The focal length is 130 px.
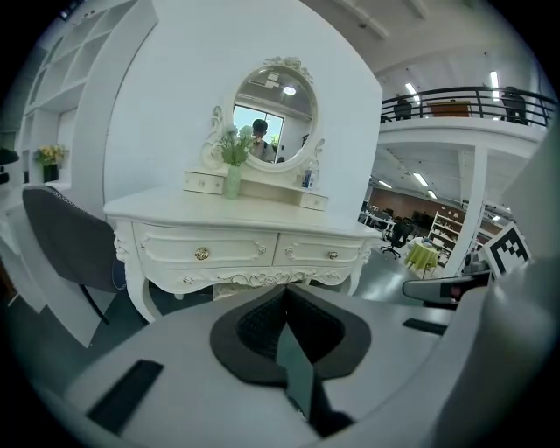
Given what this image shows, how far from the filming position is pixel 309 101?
24.08 inches

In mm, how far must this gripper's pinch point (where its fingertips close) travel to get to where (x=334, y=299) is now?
42

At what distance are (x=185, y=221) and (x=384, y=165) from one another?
18.065ft

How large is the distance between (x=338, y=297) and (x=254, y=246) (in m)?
0.299

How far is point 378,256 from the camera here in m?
2.477

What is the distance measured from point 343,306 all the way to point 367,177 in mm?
1186

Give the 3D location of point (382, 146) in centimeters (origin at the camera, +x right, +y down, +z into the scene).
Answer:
(249.5, -187.8, 252.0)

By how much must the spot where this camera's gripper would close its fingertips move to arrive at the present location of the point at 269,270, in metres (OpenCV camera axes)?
(-0.048, 0.100, 0.294)

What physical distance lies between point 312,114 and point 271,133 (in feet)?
0.932

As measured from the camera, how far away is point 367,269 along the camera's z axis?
1818 millimetres

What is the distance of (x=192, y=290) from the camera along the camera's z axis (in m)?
0.321

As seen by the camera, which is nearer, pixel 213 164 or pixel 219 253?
pixel 219 253

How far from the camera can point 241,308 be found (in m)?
0.070

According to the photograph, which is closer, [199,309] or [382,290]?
[199,309]

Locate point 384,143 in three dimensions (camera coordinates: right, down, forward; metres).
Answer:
(2.423, -1.855, 2.370)

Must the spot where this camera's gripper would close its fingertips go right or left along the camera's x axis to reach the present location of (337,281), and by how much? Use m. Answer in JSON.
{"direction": "right", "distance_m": 0.227}

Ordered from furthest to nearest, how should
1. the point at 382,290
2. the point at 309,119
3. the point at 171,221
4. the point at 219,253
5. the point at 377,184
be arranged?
the point at 377,184 → the point at 382,290 → the point at 309,119 → the point at 219,253 → the point at 171,221

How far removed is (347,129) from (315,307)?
1.044 metres

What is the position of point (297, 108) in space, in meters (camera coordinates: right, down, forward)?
(0.088, -0.652, 0.610)

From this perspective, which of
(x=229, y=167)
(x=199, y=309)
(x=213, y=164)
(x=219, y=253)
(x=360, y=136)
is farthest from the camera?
(x=360, y=136)

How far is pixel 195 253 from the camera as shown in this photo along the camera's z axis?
289 mm

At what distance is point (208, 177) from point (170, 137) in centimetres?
32.0

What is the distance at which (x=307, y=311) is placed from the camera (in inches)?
3.06

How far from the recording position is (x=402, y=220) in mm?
2919

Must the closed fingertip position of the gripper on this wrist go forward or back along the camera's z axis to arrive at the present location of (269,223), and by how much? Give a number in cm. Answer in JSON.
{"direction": "forward", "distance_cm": 23.6}

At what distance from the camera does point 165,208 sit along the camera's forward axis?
0.271m

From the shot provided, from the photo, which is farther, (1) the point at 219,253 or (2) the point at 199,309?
(1) the point at 219,253
